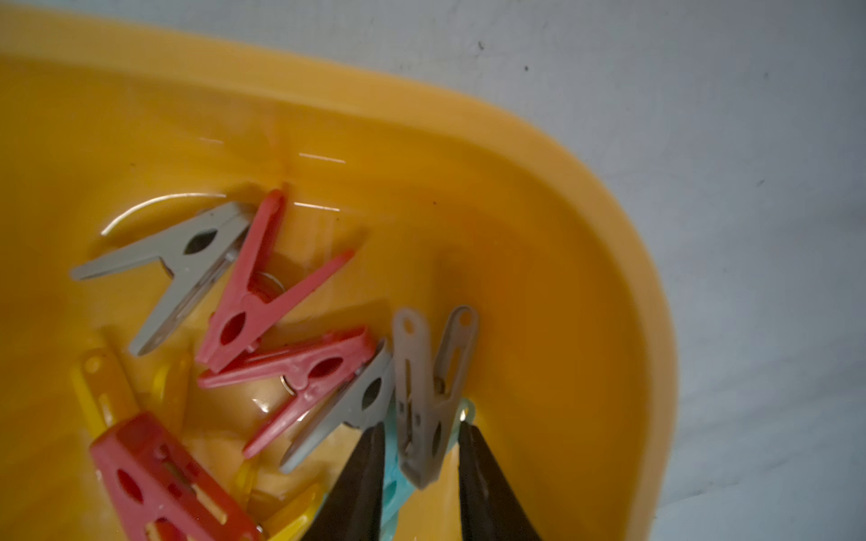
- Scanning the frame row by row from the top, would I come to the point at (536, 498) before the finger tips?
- No.
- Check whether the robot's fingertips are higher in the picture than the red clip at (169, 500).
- Yes.
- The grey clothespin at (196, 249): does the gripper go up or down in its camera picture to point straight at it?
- It has to go up to point at the grey clothespin at (196, 249).
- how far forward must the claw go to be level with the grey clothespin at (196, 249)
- Still 2 centimeters.
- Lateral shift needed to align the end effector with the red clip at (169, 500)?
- Probably 7 centimeters left.
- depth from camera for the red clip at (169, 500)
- That's 9 centimeters.
